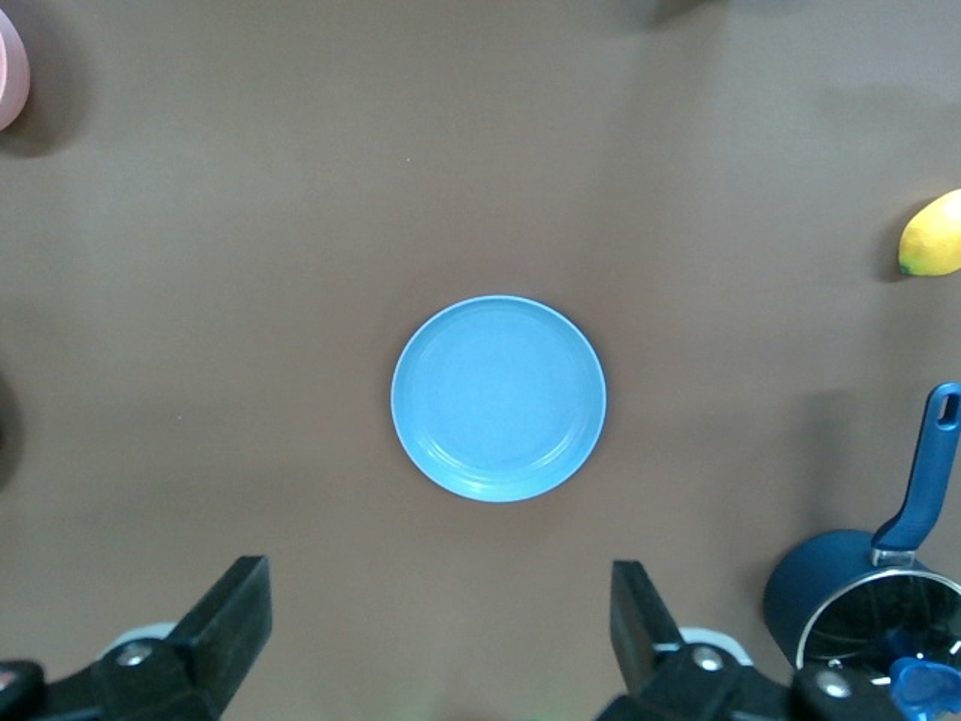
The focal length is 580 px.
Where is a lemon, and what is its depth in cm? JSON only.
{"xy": [928, 251], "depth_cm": 49.1}
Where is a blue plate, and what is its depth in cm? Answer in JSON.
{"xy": [499, 394], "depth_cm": 55.6}
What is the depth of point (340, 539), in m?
0.597
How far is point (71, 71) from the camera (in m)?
0.505
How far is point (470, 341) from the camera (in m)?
0.545
